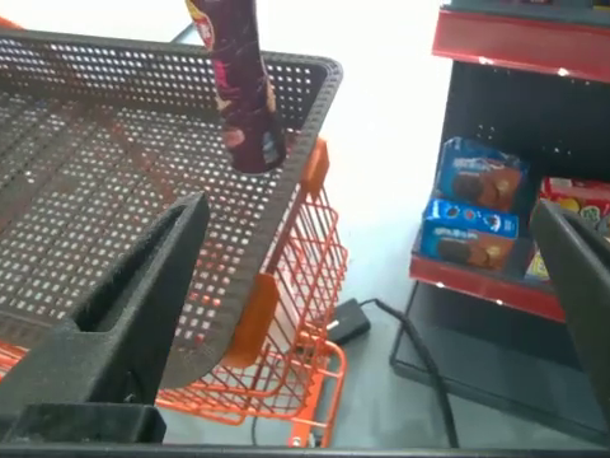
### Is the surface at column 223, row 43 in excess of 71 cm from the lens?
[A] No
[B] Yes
[A] No

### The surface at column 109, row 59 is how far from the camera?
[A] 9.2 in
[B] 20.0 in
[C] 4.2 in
[B] 20.0 in

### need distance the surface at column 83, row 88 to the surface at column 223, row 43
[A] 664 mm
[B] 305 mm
[B] 305 mm

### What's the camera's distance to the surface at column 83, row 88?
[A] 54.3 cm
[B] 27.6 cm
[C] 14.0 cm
[A] 54.3 cm

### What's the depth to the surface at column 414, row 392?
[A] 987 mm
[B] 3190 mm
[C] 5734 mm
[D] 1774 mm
[A] 987 mm

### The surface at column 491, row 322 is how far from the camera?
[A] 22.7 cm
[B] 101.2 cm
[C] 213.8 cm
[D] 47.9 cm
[B] 101.2 cm

